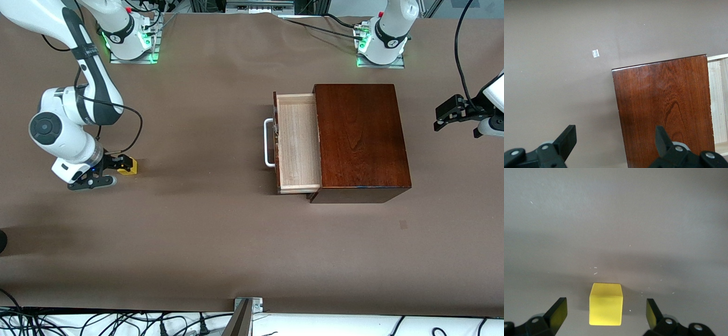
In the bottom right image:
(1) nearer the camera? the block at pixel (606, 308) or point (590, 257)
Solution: The block at pixel (606, 308)
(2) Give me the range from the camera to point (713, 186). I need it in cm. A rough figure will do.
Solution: 22cm
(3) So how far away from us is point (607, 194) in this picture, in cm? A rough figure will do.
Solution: 22cm
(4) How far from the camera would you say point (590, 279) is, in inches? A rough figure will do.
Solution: 10in
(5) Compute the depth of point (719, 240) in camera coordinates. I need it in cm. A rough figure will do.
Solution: 24cm
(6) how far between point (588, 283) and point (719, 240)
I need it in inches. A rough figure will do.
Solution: 10in
